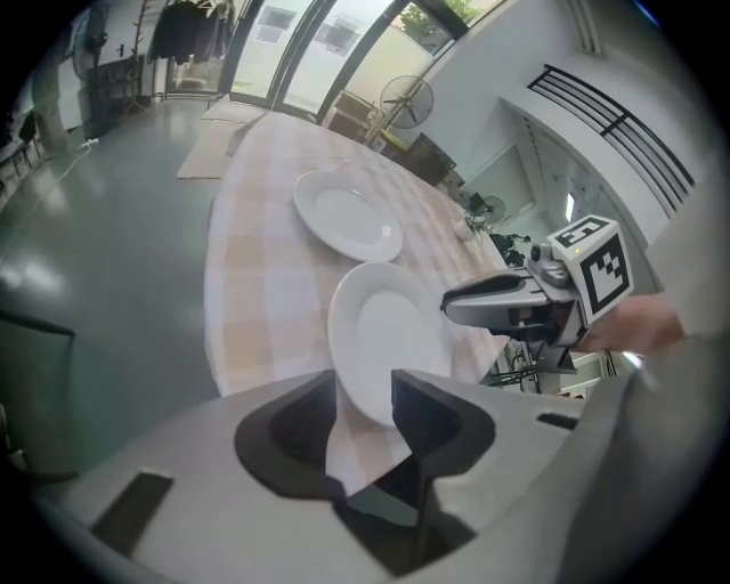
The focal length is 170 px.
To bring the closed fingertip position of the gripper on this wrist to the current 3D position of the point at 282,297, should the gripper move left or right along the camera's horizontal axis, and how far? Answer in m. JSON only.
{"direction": "left", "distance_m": 0.068}

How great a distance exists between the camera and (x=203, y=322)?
0.091m

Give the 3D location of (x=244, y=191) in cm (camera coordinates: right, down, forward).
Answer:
(-11.9, -10.0, 14.1)

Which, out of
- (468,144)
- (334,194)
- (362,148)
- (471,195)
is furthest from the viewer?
(471,195)

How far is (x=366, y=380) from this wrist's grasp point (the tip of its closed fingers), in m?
0.028

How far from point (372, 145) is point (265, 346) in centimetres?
291.2

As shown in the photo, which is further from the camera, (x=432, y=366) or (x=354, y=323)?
(x=432, y=366)

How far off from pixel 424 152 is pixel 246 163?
2.819 meters

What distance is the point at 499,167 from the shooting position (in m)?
2.874

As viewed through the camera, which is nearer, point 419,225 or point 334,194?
point 334,194

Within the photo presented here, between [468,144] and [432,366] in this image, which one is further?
[468,144]

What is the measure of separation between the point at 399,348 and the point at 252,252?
158 millimetres

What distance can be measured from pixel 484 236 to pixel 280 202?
0.945m

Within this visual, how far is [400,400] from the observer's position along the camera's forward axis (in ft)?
0.266

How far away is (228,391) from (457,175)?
4507 mm

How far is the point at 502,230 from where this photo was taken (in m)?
5.167

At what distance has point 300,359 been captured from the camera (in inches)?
4.38

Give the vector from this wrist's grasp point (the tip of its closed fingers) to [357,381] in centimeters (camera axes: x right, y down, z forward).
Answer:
(-1.1, 1.9, 1.3)

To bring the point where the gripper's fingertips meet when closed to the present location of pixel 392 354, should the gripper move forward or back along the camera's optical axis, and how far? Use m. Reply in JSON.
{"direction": "forward", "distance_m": 0.044}

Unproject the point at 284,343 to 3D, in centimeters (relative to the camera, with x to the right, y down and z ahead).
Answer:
(-5.4, 3.8, 11.0)

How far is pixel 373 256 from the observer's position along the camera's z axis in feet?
0.618

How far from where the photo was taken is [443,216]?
46.0 centimetres

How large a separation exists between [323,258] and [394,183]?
319 millimetres

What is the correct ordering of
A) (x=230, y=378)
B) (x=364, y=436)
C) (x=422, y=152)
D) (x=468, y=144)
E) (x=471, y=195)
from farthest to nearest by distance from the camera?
(x=471, y=195)
(x=468, y=144)
(x=422, y=152)
(x=364, y=436)
(x=230, y=378)

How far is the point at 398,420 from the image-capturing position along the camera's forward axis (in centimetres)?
8.0

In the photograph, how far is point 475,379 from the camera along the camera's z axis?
21.7 centimetres

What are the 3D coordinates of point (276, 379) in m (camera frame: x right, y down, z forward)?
(-0.055, 0.059, 0.097)
